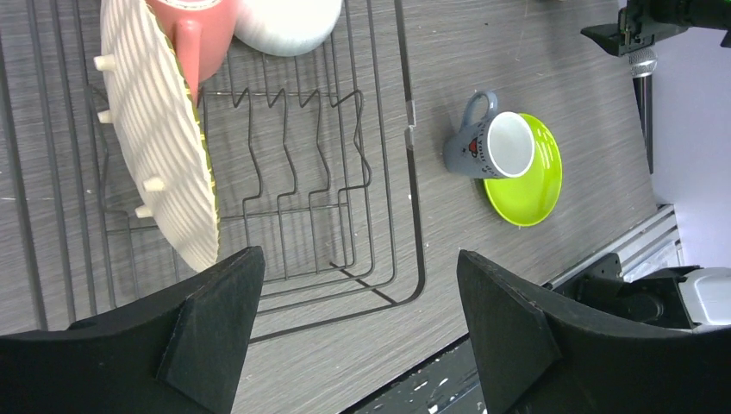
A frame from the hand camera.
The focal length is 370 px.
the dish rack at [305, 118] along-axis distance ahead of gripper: 231 mm
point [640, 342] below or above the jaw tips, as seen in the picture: Below
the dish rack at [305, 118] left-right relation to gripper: Left
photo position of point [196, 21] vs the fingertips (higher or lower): Higher
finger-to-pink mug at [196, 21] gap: 180 mm
